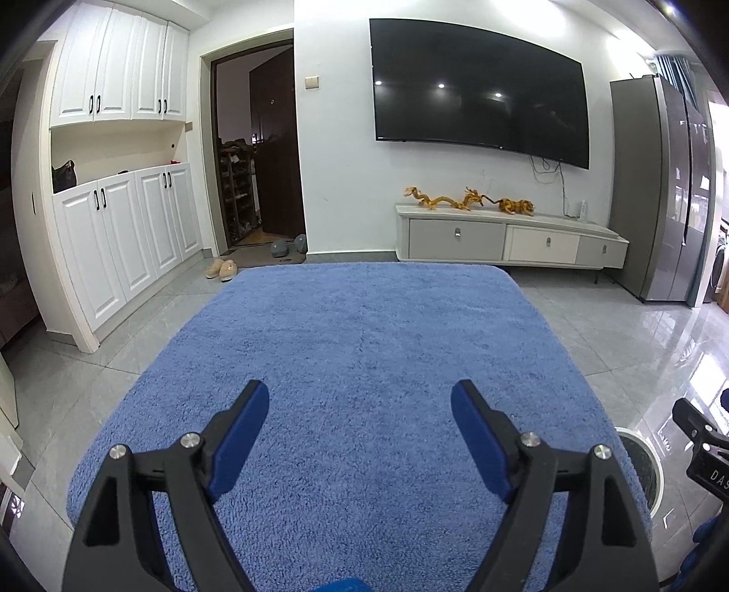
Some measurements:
the blue worktop near x=364, y=328-the point at x=599, y=310 closer to camera:
the blue worktop near x=364, y=328
spatial distance the blue worktop near x=364, y=328 to the point at x=161, y=146:
2.510 m
farther one between the point at x=295, y=415 and the point at x=571, y=284:
the point at x=571, y=284
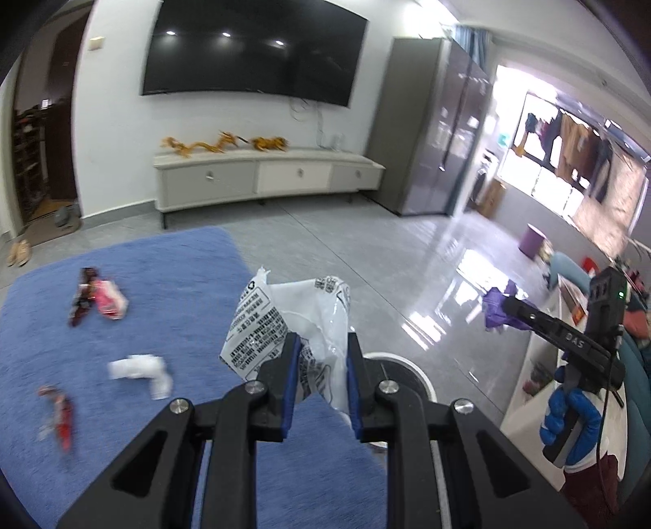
the point at x=420, y=344-the low white cabinet near x=265, y=174 closer to camera:
the point at x=420, y=344
spatial distance the point at x=262, y=83 to the white crumpled paper near x=142, y=372:
1.748 m
farther one between the blue rug near x=171, y=293 and the white crumpled paper near x=142, y=372:
the blue rug
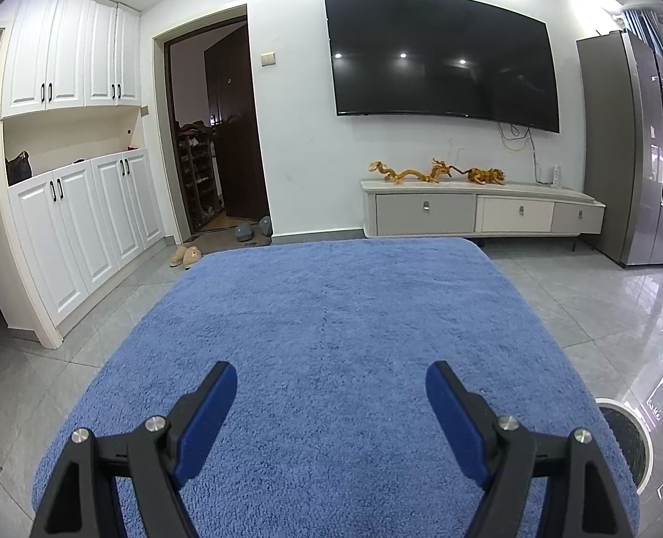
the point at x=281, y=287-the blue-covered counter near x=336, y=307 closer to camera:
the blue-covered counter near x=336, y=307
spatial distance the point at x=416, y=109 to the blue-covered counter near x=336, y=307:
1.552 m
farther one between the point at x=485, y=59 and the point at x=220, y=220:
the point at x=220, y=220
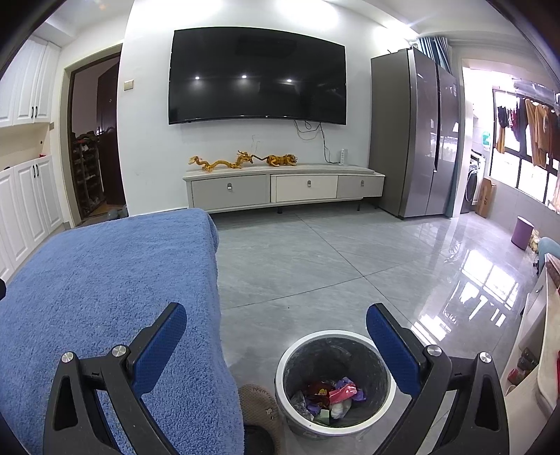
the point at x=285, y=106-the bin near x=291, y=350 closer to camera:
the bin near x=291, y=350
spatial distance the bin near x=291, y=350 to the point at x=141, y=250:
0.370 m
farther one between the point at x=118, y=256 and the point at x=167, y=126:
the point at x=167, y=126
